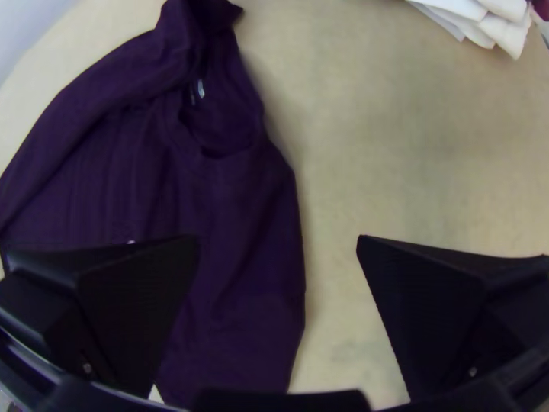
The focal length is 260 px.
* **farthest of the point at <422, 232> and the point at <366, 264>:** the point at <422, 232>
* **3D dist the point at <422, 232> to the point at <419, 189>:** 33 mm
* **the point at <419, 189> depth value:** 179 mm
* **distance from camera to the point at <120, 225>:** 226 mm
* **the point at <461, 152> distance to camera:** 170 mm
* **camera depth of the point at <329, 210>:** 193 mm
* **the point at <188, 43> z distance from camera:** 175 mm
* **the point at <188, 43> → the point at <329, 210> length:** 175 mm
